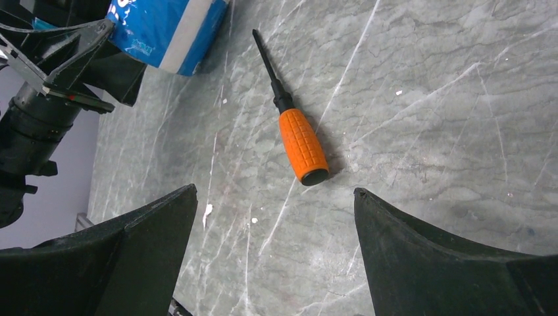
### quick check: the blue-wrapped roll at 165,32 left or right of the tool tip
left

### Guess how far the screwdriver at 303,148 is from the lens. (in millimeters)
around 213 mm

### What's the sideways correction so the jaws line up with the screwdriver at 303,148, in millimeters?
right by 20 mm

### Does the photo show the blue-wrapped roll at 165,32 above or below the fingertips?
above

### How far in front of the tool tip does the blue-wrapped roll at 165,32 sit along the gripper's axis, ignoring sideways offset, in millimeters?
around 204 mm

